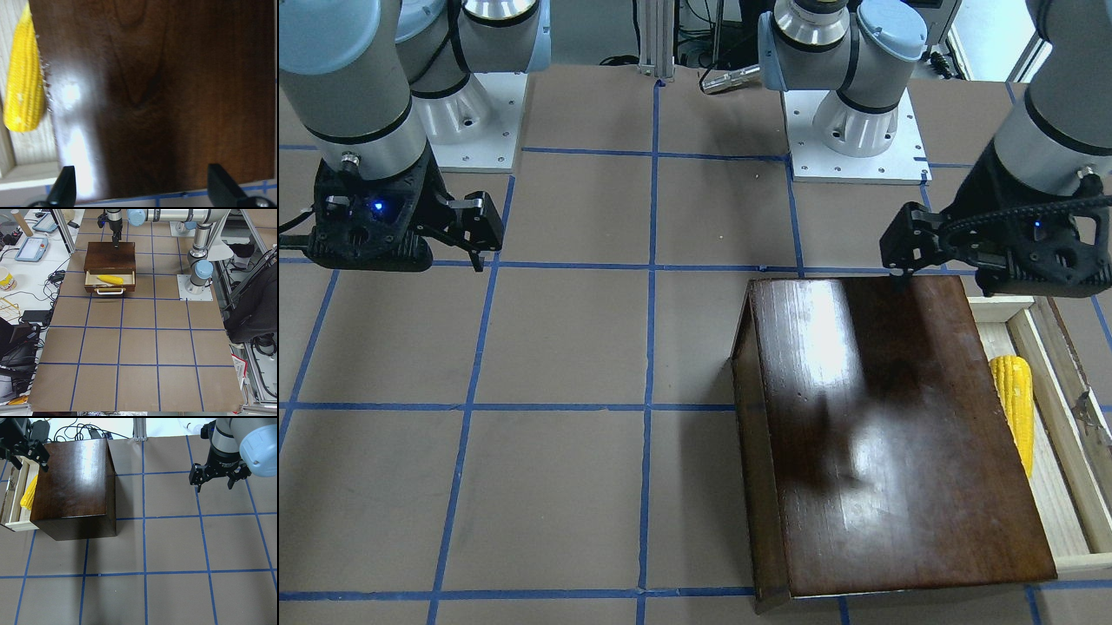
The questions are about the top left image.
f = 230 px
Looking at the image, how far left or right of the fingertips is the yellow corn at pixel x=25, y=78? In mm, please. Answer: Probably 142 mm to the left.
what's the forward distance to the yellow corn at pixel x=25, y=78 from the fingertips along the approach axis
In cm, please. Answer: Close to 15.2 cm.
